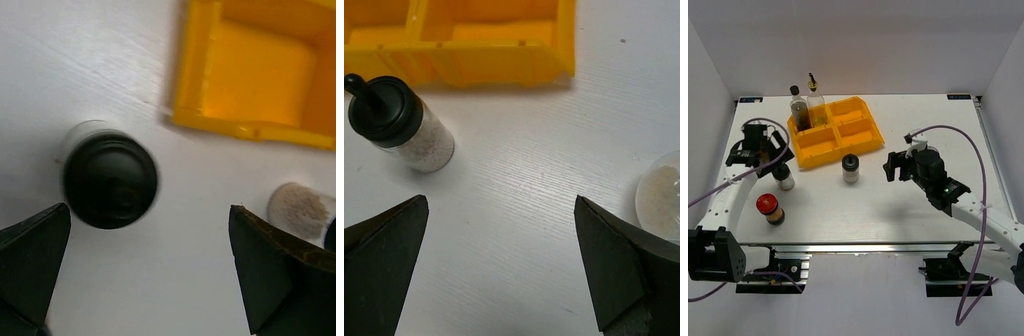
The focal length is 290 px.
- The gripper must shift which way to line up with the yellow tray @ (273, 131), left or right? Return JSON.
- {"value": "right"}
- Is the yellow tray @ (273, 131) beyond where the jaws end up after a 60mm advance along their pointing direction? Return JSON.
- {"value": true}
